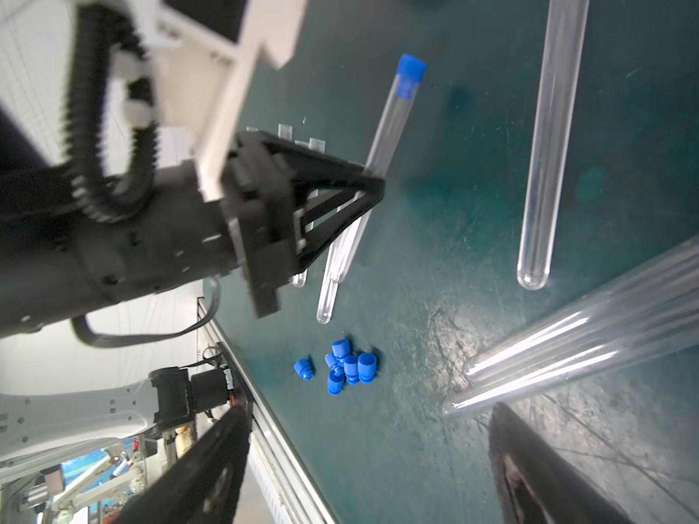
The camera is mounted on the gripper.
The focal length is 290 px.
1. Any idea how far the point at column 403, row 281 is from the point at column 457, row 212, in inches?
2.5 in
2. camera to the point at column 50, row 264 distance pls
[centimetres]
12.6 cm
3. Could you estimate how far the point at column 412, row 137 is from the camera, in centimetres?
21.2 cm
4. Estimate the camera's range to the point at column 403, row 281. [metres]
0.223 m
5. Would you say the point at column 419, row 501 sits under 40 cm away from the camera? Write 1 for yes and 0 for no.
1
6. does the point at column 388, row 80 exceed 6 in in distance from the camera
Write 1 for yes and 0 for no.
1
